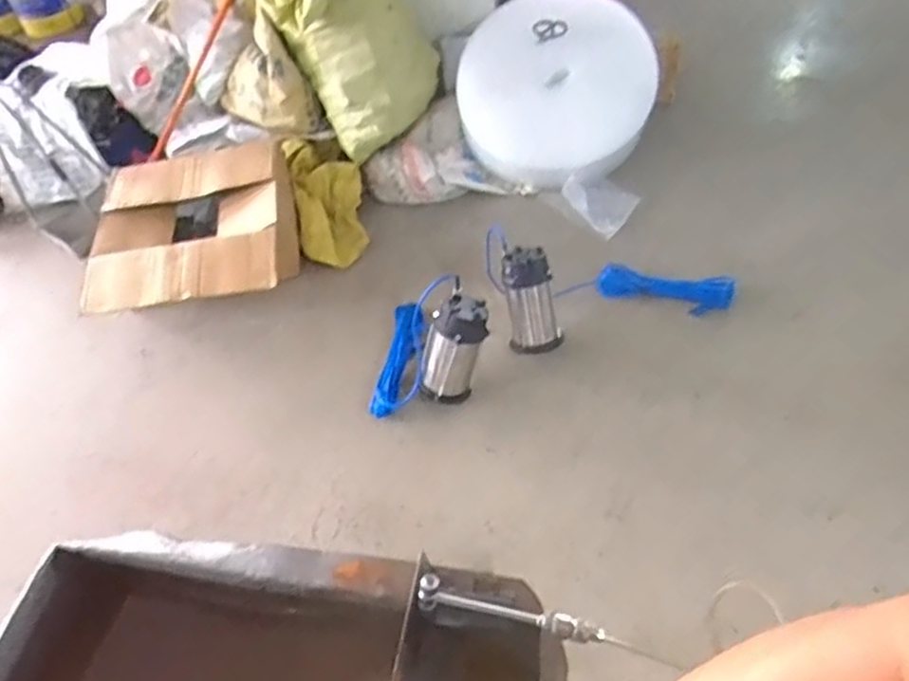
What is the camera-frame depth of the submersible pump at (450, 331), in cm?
169.2
